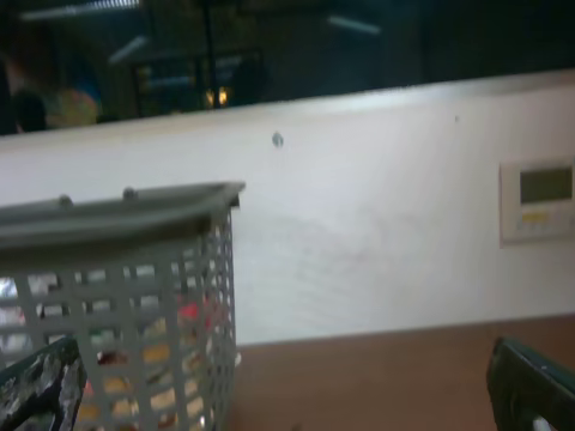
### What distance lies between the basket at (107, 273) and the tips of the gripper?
about 24.5cm

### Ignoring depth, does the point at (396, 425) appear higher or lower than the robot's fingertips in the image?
lower

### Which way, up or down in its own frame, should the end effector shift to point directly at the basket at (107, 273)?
down

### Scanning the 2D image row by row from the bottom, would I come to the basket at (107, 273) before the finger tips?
no

